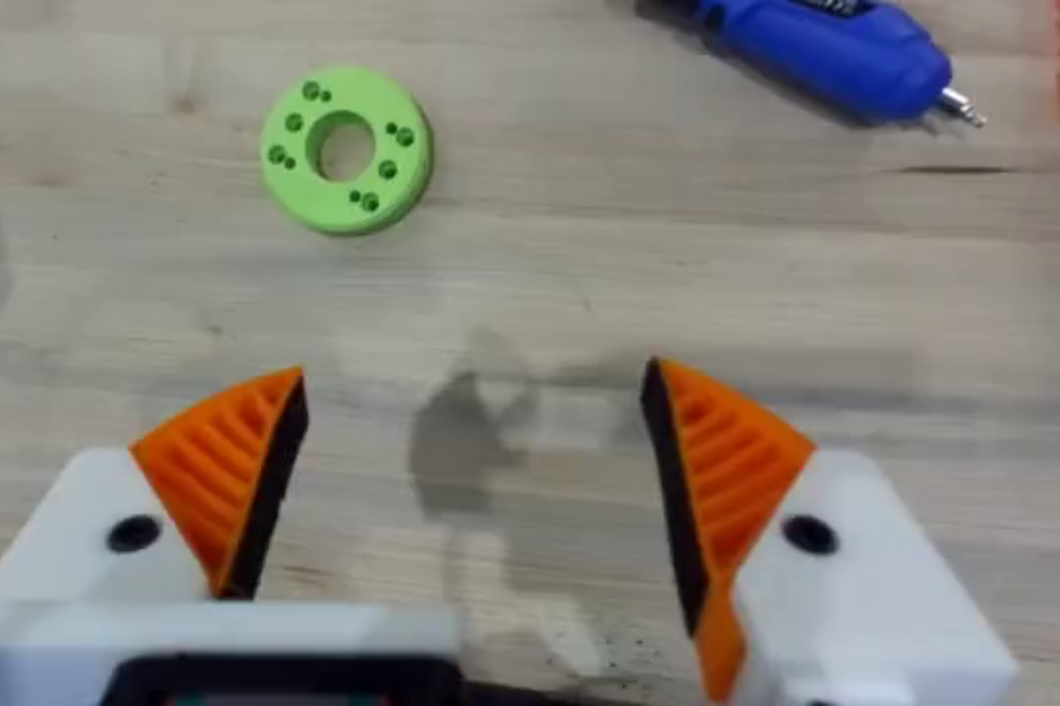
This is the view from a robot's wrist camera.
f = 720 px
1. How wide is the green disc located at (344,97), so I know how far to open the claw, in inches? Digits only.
3.6
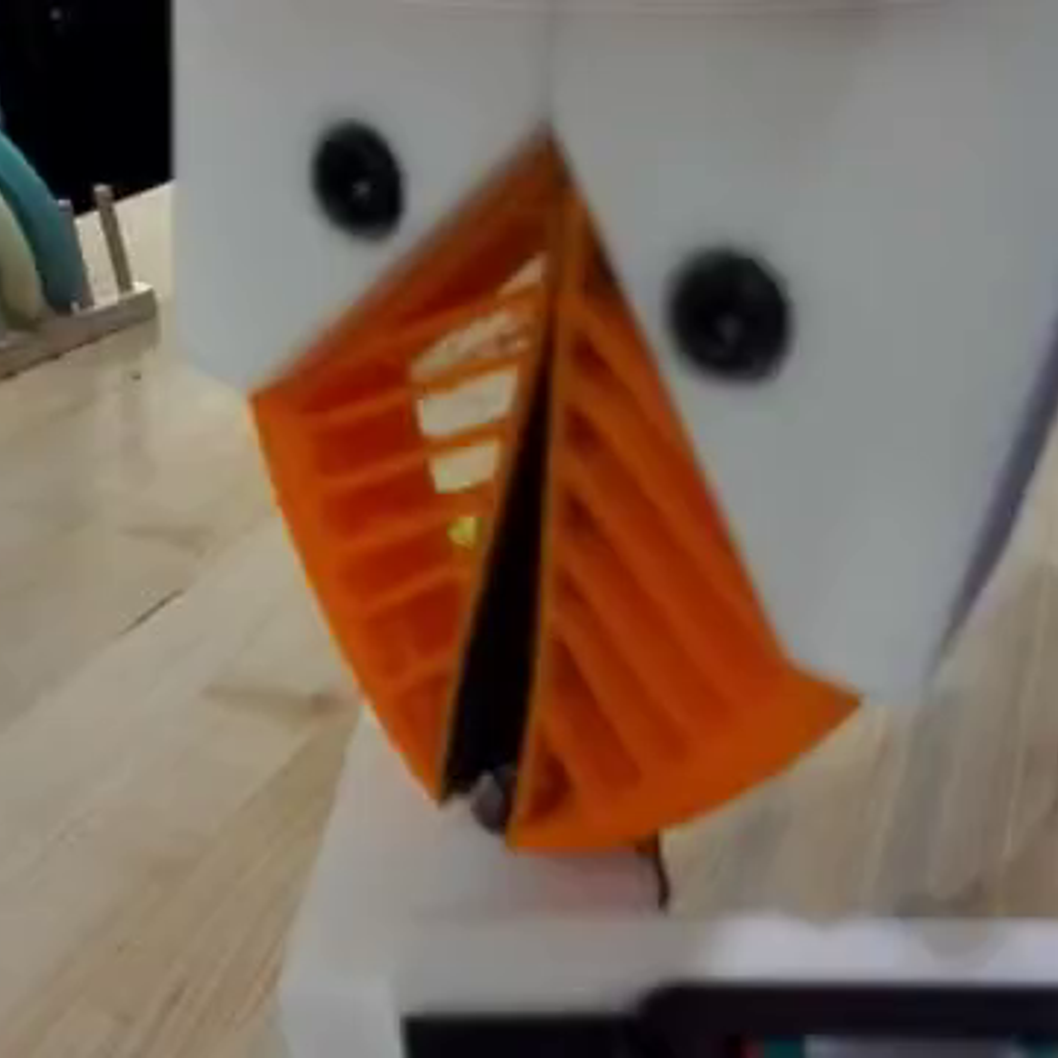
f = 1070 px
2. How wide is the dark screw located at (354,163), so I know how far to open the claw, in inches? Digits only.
0.5
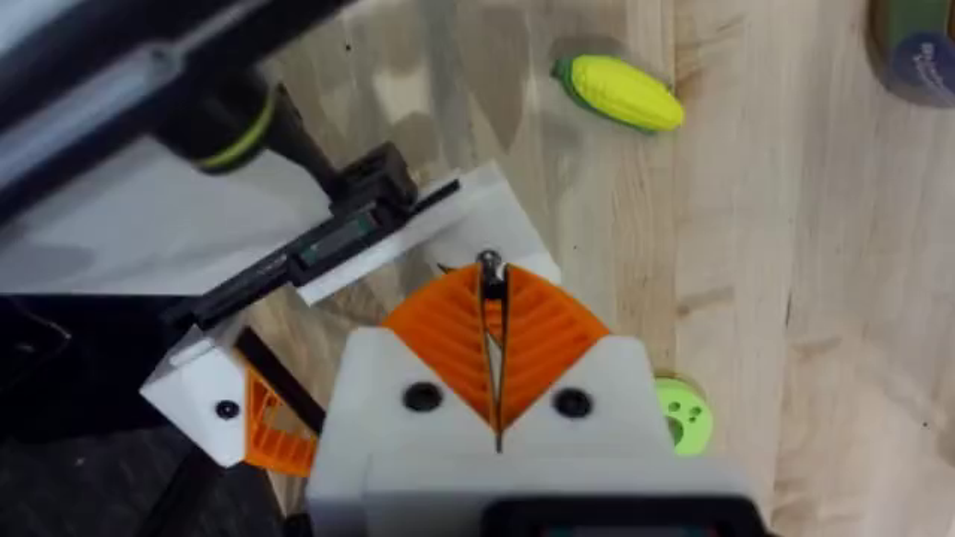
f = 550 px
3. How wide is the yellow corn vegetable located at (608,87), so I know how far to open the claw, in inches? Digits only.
1.3
